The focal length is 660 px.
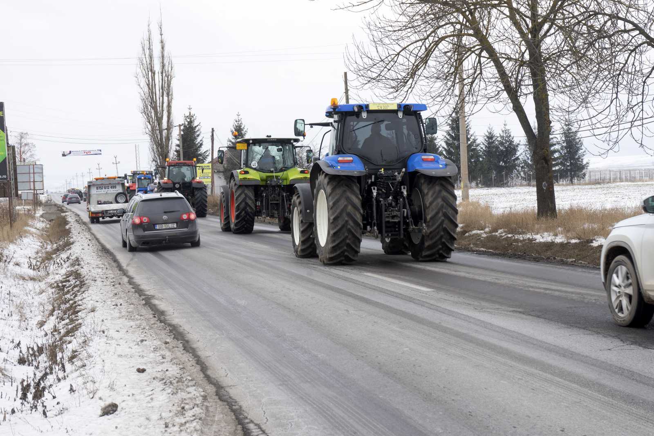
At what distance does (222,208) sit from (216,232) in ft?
2.90

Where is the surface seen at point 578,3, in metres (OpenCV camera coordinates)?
(4.91, -4.18, 12.84)

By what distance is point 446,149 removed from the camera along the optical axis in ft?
262

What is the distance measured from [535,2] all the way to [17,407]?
40.9 ft

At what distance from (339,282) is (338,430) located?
19.2 feet

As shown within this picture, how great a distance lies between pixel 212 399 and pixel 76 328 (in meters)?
3.49

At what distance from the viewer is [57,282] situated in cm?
1194

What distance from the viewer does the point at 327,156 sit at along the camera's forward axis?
1258 cm

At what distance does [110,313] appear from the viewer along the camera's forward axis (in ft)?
26.5

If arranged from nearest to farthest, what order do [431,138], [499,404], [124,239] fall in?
[499,404]
[124,239]
[431,138]

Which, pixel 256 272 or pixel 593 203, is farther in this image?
pixel 593 203

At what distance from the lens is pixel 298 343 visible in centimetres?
618

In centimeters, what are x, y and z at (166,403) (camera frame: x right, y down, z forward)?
(-110, 127, 449)

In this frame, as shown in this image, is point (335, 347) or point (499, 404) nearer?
point (499, 404)

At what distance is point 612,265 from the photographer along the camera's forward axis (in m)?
6.40

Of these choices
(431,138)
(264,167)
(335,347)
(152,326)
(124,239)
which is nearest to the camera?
(335,347)

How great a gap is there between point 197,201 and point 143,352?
29.2 m

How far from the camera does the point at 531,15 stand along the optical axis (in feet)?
46.3

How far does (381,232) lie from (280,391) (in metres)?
7.12

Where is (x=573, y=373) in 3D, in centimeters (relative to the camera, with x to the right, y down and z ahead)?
(183, 115, 488)

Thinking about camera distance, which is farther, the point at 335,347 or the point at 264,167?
the point at 264,167

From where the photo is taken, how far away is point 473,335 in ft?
20.3

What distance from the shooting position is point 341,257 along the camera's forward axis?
11648mm
